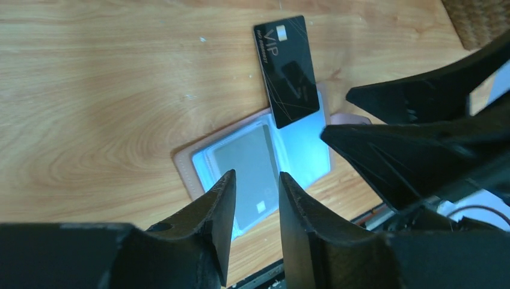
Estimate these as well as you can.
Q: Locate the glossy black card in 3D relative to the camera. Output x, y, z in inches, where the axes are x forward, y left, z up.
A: (8.3, -0.7, 3.6)
